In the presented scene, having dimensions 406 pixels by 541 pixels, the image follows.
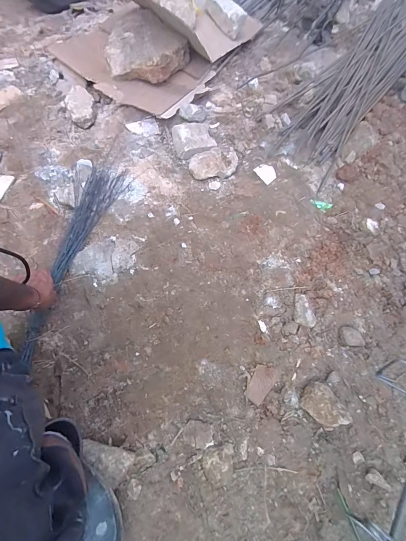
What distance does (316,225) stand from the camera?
2.753 ft

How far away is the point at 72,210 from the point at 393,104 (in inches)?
49.75

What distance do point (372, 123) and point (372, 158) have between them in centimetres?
19.4

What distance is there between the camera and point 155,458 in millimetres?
527

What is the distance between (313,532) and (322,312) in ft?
1.327

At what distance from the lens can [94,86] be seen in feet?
3.261

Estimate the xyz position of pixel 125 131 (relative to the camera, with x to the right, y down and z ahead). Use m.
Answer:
(-0.250, -0.447, 0.952)

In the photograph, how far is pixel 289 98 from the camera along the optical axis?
3.594ft

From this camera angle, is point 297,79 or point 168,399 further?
point 297,79

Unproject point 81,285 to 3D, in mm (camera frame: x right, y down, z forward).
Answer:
(-275, 35, 671)

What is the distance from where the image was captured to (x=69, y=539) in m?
0.162

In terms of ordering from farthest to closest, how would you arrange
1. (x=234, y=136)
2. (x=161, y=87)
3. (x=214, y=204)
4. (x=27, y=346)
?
1. (x=161, y=87)
2. (x=234, y=136)
3. (x=214, y=204)
4. (x=27, y=346)

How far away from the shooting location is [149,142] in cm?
93.8

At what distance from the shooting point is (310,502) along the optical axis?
0.519 m

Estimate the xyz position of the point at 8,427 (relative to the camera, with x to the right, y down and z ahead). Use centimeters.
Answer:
(-14.1, 11.4, 21.4)

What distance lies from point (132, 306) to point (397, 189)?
2.882 ft

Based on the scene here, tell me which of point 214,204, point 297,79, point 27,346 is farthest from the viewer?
point 297,79

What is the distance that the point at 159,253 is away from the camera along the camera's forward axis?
0.732 metres

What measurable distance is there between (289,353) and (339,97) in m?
0.950

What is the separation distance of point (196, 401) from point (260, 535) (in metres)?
0.227

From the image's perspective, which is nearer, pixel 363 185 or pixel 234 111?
pixel 363 185

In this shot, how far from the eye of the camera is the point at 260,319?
685mm

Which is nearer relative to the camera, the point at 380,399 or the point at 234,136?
the point at 380,399
